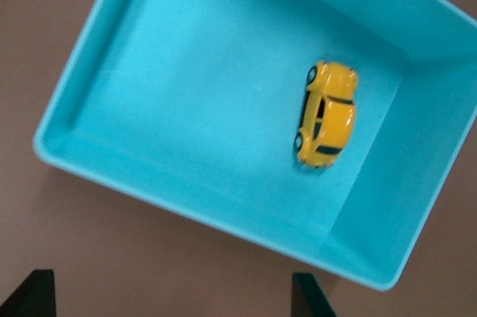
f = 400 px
### Width across the car, please.
[A] 0.7 in
[B] 1.2 in
[C] 2.0 in
[D] 0.4 in
C

### In this picture, how far from the camera is the car?
[A] 7.3 in
[B] 3.5 in
[C] 31.6 in
[D] 15.2 in
D

### What's the physical length of the car?
[A] 2.5 in
[B] 1.5 in
[C] 4.2 in
C

